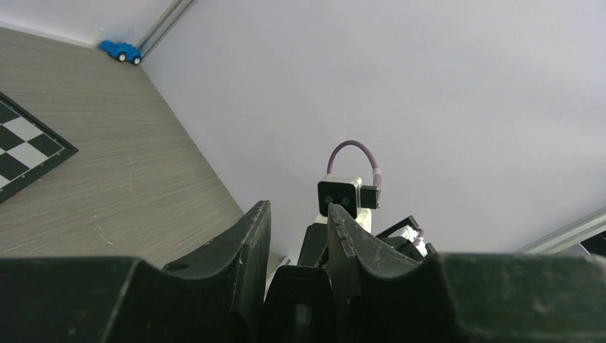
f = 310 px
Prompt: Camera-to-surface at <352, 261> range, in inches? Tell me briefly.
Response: About 3.2 inches from the camera.

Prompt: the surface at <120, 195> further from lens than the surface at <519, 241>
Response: No

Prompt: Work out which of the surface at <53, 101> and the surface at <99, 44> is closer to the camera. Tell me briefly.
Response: That would be the surface at <53, 101>.

